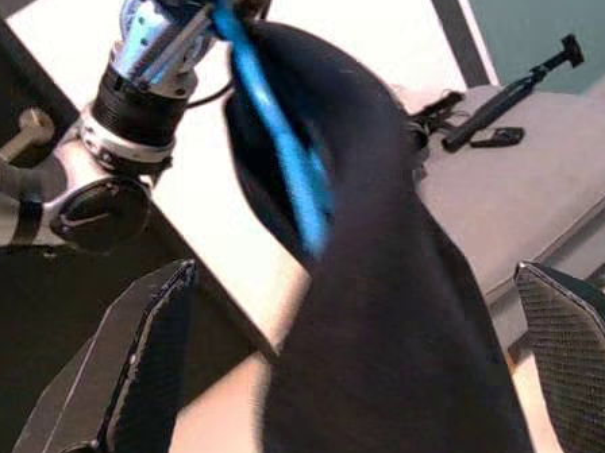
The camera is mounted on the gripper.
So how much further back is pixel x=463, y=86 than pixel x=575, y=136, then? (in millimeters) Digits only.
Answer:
342
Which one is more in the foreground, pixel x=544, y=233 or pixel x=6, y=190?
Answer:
pixel x=6, y=190
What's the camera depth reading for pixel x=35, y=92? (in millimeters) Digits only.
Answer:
979
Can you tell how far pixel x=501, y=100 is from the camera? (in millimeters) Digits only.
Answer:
1092
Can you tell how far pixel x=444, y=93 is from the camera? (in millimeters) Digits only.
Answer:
1253
